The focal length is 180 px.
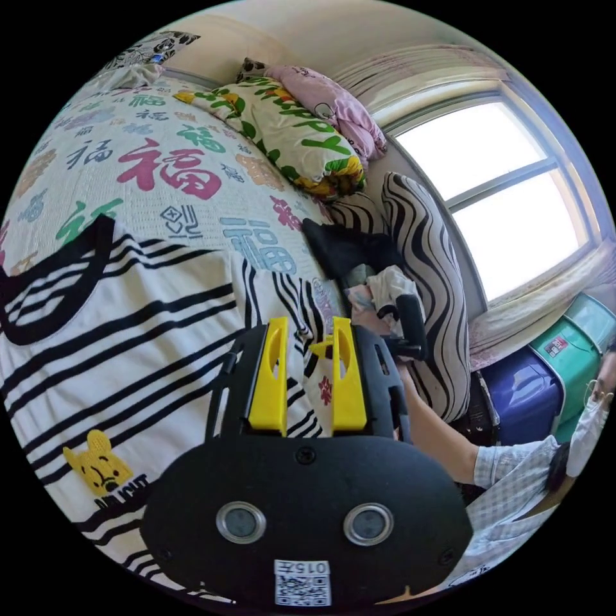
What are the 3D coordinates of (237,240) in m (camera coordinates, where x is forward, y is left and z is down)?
(0.272, 0.126, -0.122)

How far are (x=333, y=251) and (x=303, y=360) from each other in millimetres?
313

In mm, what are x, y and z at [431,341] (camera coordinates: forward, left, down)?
(474, -359, 81)

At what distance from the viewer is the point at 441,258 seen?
1.632 feet

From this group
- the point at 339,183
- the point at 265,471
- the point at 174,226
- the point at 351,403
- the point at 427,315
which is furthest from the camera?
the point at 339,183

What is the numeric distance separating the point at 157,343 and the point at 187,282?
3.23 inches

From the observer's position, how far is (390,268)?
0.484 m

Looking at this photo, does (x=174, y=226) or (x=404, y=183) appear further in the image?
(x=404, y=183)

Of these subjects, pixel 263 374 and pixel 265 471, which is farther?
pixel 263 374

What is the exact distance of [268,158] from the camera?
519 millimetres

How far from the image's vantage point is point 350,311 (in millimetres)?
491

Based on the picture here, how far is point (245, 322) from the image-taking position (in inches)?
9.13

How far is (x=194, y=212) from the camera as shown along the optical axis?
0.719ft

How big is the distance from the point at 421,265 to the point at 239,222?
0.536 m

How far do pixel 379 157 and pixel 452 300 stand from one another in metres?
0.916

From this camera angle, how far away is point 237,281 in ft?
0.800

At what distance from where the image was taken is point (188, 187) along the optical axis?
0.724 feet

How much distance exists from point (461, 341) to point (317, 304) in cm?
50.1

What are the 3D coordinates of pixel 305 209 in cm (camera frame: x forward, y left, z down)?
(56.0, 2.6, -35.9)

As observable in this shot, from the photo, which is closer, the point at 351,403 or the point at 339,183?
the point at 351,403

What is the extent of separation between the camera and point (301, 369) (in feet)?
0.917

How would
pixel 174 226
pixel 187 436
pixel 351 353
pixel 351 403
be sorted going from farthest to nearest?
pixel 174 226, pixel 187 436, pixel 351 353, pixel 351 403

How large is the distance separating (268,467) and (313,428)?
23.5 centimetres
